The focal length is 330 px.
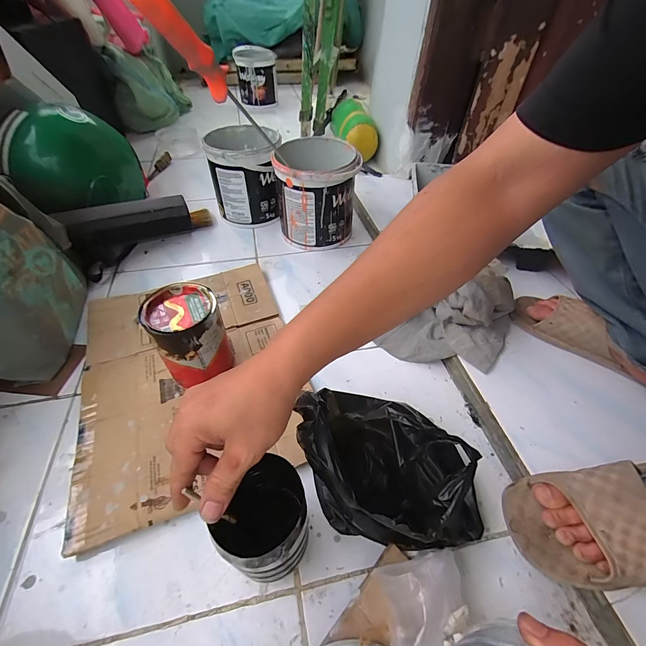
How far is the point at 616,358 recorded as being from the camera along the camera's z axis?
502 millimetres

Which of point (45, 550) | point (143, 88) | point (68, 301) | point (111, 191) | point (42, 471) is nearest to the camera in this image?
point (45, 550)

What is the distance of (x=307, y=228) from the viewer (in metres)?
0.728

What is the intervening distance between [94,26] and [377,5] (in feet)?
5.767

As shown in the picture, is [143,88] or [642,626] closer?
[642,626]

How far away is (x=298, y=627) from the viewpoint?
0.336 m

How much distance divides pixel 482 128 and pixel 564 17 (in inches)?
10.07

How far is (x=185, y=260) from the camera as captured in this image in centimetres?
74.3

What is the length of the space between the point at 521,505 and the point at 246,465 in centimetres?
33.9

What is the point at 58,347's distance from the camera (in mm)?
531

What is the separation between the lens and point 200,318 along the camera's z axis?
445mm

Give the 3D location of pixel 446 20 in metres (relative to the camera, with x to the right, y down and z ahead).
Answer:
(0.295, -0.721, 0.787)

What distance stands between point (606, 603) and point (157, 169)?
52.26 inches

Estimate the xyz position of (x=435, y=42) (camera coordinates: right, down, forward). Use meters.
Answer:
(0.275, -0.685, 0.807)

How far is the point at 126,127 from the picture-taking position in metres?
1.212

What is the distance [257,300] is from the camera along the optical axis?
0.641 meters

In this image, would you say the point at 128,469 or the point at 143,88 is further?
the point at 143,88

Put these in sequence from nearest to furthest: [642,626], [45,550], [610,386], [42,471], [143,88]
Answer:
1. [642,626]
2. [45,550]
3. [42,471]
4. [610,386]
5. [143,88]

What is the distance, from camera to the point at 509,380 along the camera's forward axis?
1.659ft

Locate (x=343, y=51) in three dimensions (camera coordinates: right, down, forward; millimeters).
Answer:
(120, -1621, 1971)

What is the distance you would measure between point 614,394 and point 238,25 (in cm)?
231.0

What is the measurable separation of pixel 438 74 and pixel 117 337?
97.1 cm

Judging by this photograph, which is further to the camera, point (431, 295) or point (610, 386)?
point (610, 386)
